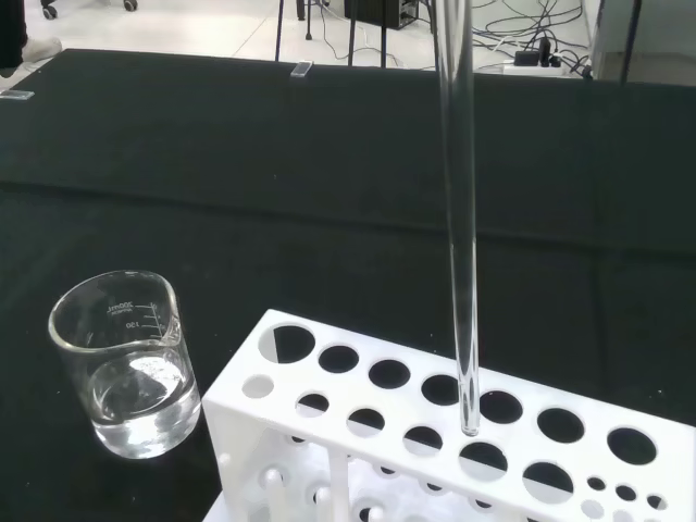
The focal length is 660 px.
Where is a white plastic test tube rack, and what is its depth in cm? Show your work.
Pixel: (555, 456)
Edges: (207, 416), (649, 416)
Size in the image = 649 - 207 = 442 px
Real size ≈ 21.6 cm
Depth = focal length * real size / size in the image = 660 * 21.6 / 442 = 32.3 cm
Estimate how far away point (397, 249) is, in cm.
56.8
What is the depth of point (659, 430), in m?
0.311
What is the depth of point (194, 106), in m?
0.794
